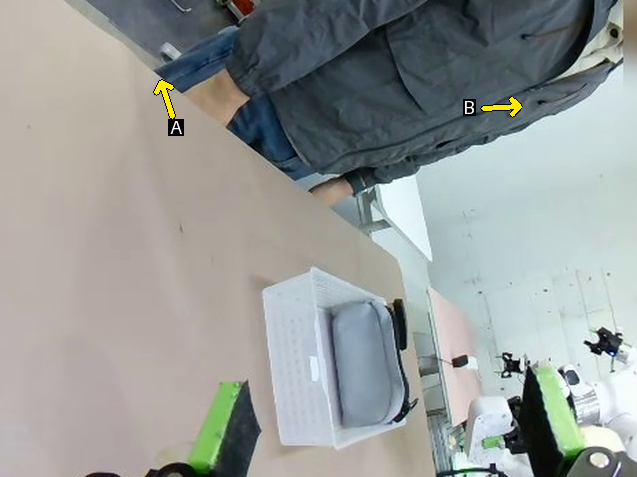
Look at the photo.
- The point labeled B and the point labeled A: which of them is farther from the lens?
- The more distant is the point labeled B.
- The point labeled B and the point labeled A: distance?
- That's roughly 55.7 cm.
